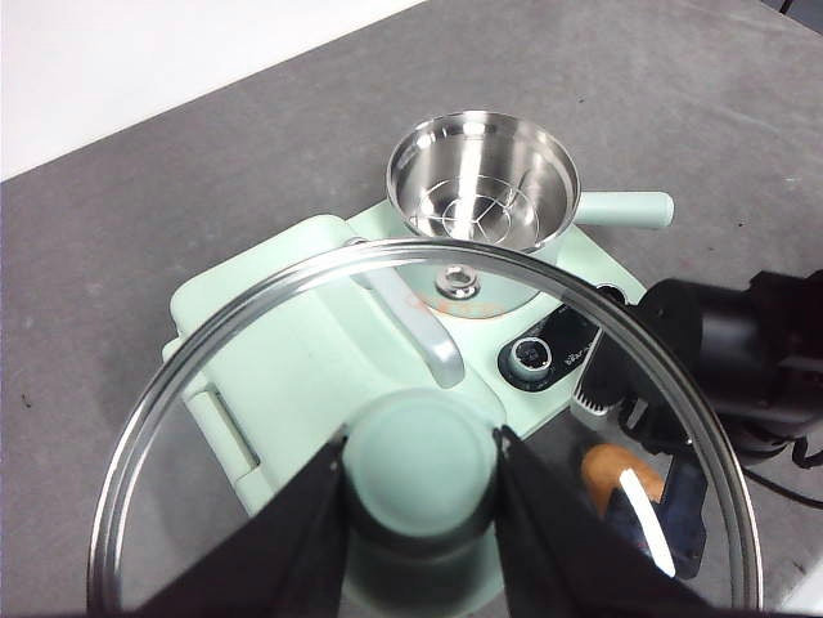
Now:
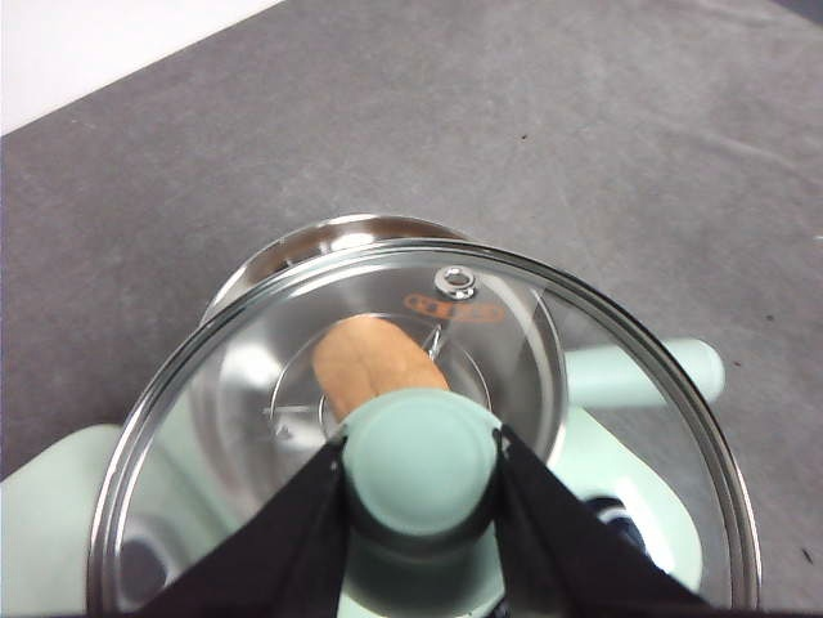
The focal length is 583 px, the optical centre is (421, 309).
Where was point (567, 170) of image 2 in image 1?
[609, 124]
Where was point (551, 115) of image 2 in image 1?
[602, 88]
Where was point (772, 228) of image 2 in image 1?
[754, 171]
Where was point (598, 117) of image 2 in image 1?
[637, 91]
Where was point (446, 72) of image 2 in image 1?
[530, 56]
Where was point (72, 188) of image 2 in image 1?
[283, 115]
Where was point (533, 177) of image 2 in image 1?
[584, 126]
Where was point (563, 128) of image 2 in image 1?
[610, 96]
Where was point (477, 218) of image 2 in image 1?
hidden
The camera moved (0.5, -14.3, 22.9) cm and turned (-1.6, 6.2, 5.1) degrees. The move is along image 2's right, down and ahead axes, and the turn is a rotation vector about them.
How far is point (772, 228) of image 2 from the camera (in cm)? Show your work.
Match in image 1: (754, 171)
Lens distortion: small
Without the rotation = (754, 171) rotated by (1.6, -6.2, -5.1) degrees = (664, 136)
Disparity in x = 664 - 772 = -108 px
Pixels from centre = 664 - 421 = 243 px
Depth = (focal length * move right - pixels from centre * move ahead) / disparity = (583 * 0.5 - 243 * 22.9) / (-108) = (291.5 - 5564.7) / (-108) = -5273.2 / (-108) = 48.8 cm
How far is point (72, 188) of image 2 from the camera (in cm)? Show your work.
Match in image 1: (283, 115)
Lens distortion: small
Without the rotation = (283, 115) rotated by (1.6, -6.2, -5.1) degrees = (194, 106)
Disparity in x = 194 - 72 = 122 px
Pixels from centre = 194 - 421 = -227 px
Depth = (focal length * move right - pixels from centre * move ahead) / disparity = (583 * 0.5 - (-227) * 22.9) / 122 = (291.5 - (-5198.3)) / 122 = 5489.8 / 122 = 45.0 cm
